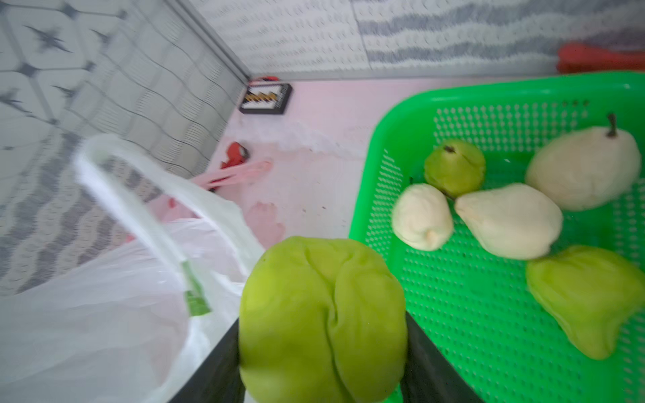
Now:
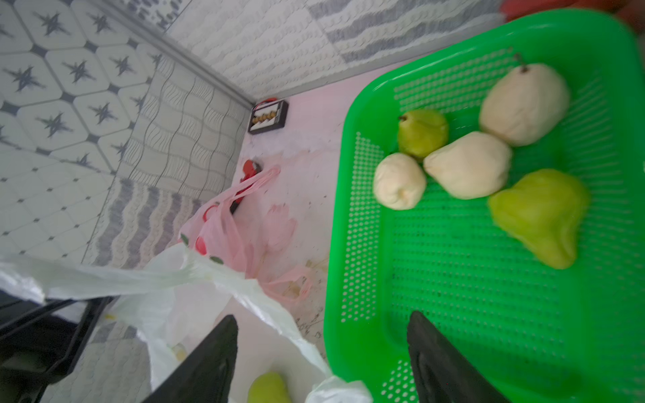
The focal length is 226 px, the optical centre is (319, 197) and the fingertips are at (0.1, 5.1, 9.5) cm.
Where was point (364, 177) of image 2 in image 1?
[383, 203]
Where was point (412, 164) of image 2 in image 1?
[443, 202]
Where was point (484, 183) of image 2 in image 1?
[532, 249]
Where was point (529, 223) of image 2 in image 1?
[582, 308]
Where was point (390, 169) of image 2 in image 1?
[420, 204]
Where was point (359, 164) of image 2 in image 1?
[382, 187]
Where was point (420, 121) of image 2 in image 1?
[465, 156]
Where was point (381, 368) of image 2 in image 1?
out of view
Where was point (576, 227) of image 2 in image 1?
[624, 319]
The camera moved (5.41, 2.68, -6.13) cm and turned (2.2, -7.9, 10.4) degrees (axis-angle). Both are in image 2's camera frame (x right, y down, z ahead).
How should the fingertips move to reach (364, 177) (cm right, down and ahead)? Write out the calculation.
Same point in image 1: (383, 203)
Lens distortion: small
Corrected for the turn = (383, 203) rotated by (-2.2, 7.9, -10.4) degrees = (419, 197)
Disparity in x = 419 - 364 = 55 px
Pixels from centre = 419 - 319 = 100 px
Depth = (focal length * move right - pixels from centre * move ahead) / disparity = (226 * 5.41 - 100 * (-6.13)) / 55 = (1222.66 - (-613)) / 55 = 1835.66 / 55 = 33.4 cm
Right of the camera ~ 6.7 cm
Down from the camera ~ -2.7 cm
From the fingertips = (right, down, depth) - fingertips = (6.7, -2.7, 33.4) - (0.1, 5.1, 9.5) = (6.6, -7.8, 23.9) cm
Between the fingers? no
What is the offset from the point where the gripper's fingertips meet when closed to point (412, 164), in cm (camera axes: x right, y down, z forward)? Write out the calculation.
Same point in image 1: (443, 202)
Lens distortion: small
Corrected for the turn = (443, 202) rotated by (-2.2, 7.9, -10.4) degrees = (486, 184)
Disparity in x = 486 - 412 = 74 px
Pixels from centre = 486 - 319 = 167 px
Depth = (focal length * move right - pixels from centre * move ahead) / disparity = (226 * 5.41 - 167 * (-6.13)) / 74 = (1222.66 - (-1023.71)) / 74 = 2246.37 / 74 = 30.4 cm
Right of the camera ~ 12.5 cm
Down from the camera ~ -4.1 cm
From the fingertips = (right, down, depth) - fingertips = (12.5, -4.1, 30.4) - (0.1, 5.1, 9.5) = (12.4, -9.2, 20.9) cm
Between the fingers? no
